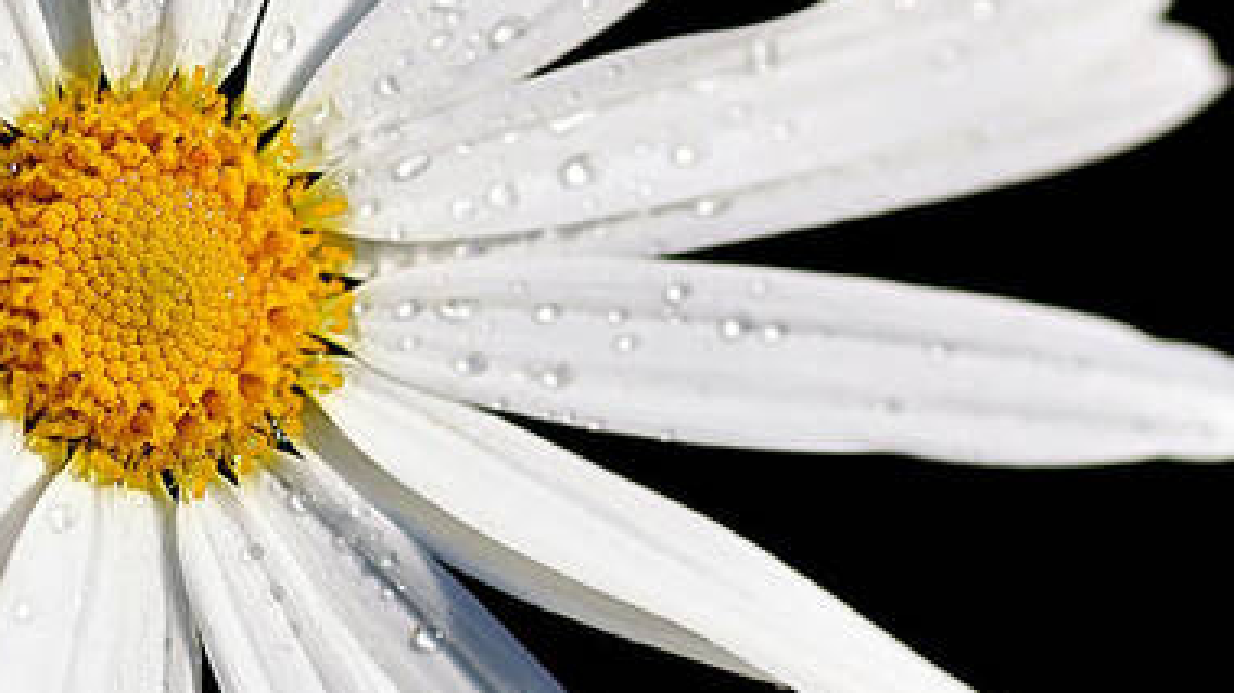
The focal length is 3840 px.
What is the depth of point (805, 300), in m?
0.110
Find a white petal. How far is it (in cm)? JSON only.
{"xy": [805, 362], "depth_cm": 11.0}
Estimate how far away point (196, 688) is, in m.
0.113
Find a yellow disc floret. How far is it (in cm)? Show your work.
Pixel: (151, 284)
Opposite edges: (73, 92), (232, 473)
Size in pixels = √((232 - 73)² + (473 - 92)²) = 413 px
True size ≈ 1.2 cm
Distance from the camera = focal length × true size / size in pixels = 3840 × 1.2 / 413 = 11.2 cm
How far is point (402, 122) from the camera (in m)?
0.114
